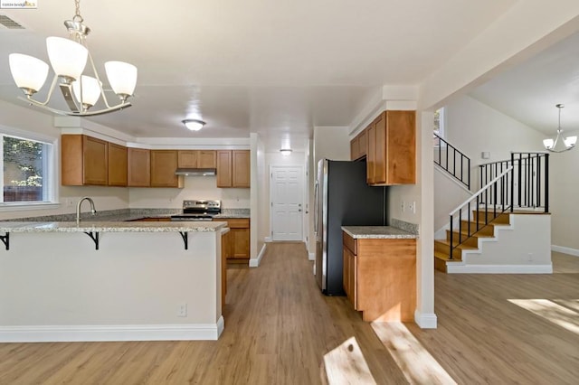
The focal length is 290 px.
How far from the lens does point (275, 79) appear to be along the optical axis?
2768mm

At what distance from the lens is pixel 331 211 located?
370 cm

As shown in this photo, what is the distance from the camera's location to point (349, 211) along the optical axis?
146 inches

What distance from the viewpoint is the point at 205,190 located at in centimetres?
596

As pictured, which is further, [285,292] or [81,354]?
[285,292]

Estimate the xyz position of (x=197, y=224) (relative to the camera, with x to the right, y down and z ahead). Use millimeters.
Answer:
(-875, 306, 2766)

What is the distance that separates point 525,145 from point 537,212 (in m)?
2.67

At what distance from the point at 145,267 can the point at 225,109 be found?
216cm

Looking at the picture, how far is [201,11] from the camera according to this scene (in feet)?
5.76

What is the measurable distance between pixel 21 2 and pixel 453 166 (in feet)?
23.5

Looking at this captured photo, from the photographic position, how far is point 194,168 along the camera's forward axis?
5.63 meters

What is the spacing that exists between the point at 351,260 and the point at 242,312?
135 centimetres

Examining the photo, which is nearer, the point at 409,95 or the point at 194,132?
the point at 409,95

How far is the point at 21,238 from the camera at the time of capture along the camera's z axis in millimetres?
2613

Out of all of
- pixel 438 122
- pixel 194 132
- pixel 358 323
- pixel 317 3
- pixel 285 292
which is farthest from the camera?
pixel 438 122

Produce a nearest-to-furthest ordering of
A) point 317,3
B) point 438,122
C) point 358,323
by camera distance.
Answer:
point 317,3, point 358,323, point 438,122

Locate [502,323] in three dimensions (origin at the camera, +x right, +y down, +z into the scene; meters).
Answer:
(2.19, 1.34, 2.99)

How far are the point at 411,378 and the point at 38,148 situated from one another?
16.5ft

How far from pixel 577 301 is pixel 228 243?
4.99 meters

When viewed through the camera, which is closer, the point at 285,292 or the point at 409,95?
the point at 409,95

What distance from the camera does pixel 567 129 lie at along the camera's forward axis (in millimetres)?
6230

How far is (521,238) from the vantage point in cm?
489

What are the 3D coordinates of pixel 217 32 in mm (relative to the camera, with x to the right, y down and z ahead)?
(-494, -1096, 1993)
